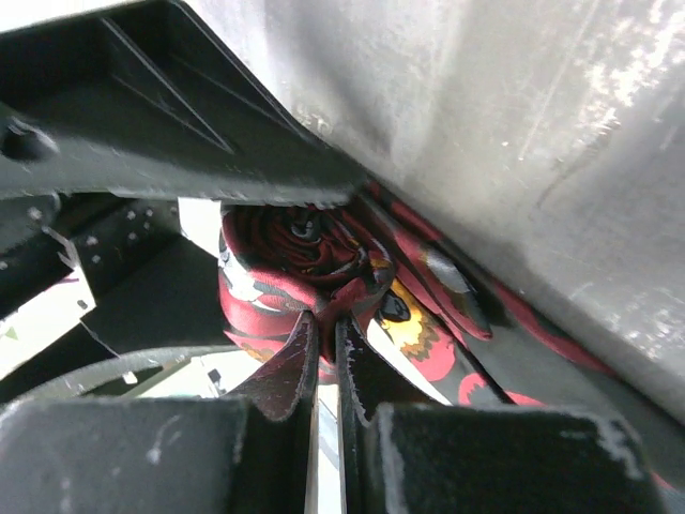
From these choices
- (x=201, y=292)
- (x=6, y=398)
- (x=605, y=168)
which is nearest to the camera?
(x=605, y=168)

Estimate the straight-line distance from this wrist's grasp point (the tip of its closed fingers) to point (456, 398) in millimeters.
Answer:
61

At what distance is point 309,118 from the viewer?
0.503ft

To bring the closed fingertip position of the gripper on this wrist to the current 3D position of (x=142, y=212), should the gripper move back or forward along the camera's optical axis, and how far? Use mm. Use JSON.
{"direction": "forward", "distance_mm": 21}

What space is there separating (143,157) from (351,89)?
0.064 m

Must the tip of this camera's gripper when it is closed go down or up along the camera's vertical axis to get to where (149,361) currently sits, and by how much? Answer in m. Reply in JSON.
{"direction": "down", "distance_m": 0.020}

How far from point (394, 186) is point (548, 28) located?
6.5 cm

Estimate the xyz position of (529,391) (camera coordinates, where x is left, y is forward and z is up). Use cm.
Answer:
(-5.8, 12.9, -4.1)

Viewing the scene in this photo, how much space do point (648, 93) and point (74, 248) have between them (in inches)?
6.62

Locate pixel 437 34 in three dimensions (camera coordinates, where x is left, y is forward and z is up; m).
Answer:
(-0.022, 0.095, 0.052)

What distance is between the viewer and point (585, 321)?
102mm

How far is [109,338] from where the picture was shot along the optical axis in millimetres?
162

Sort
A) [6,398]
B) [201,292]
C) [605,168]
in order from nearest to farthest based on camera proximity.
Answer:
[605,168]
[6,398]
[201,292]

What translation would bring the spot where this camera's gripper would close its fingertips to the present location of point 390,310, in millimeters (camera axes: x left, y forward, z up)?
(-22, 12, 1)

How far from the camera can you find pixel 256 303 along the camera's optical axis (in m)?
0.141

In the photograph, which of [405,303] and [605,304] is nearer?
[605,304]

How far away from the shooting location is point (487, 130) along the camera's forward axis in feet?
0.320

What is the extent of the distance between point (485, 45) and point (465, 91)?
0.037ft

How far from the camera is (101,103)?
0.104 metres

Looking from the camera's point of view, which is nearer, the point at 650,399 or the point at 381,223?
the point at 650,399

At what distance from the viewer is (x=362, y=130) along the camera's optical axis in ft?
0.436

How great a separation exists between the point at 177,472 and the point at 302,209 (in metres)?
0.124

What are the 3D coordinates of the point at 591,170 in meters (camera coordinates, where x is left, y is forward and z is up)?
(-0.050, 0.083, 0.018)

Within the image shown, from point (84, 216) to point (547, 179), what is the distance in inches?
5.91

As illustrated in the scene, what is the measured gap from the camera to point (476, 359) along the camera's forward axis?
0.142 meters

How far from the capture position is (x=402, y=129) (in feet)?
0.389

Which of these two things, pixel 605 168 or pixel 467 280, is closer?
pixel 605 168
